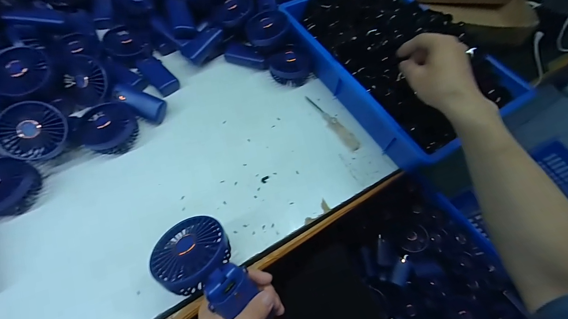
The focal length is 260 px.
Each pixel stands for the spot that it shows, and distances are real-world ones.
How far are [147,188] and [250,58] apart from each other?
0.33 m

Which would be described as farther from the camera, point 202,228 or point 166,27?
point 166,27

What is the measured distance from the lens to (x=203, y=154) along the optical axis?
18.19 inches

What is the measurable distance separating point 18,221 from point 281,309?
41.1 centimetres

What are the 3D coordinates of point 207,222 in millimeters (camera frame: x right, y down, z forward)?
(-93, 77, 322)

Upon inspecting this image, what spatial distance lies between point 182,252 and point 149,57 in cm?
42.8

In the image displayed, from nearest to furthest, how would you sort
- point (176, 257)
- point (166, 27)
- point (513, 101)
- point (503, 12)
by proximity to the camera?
point (176, 257), point (513, 101), point (166, 27), point (503, 12)

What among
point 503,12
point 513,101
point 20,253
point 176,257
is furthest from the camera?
point 503,12

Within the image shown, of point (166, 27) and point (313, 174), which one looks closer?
point (313, 174)

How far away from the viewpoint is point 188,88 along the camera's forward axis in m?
0.54

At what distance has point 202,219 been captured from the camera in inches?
12.89

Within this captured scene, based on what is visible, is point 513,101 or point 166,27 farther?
point 166,27

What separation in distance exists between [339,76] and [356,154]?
0.480 feet

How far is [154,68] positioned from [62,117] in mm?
181

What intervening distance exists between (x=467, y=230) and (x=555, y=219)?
0.58m

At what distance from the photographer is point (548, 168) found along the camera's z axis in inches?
45.35

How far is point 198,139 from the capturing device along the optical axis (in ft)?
1.56

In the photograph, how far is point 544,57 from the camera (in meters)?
0.63

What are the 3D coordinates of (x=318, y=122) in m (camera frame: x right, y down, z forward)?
(0.066, -0.070, 0.504)

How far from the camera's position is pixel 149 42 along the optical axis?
55.4 cm

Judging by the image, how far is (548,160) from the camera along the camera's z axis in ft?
3.69

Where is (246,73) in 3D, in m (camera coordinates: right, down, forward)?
(-0.079, -0.180, 0.557)

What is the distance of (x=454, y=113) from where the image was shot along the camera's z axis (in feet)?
1.09
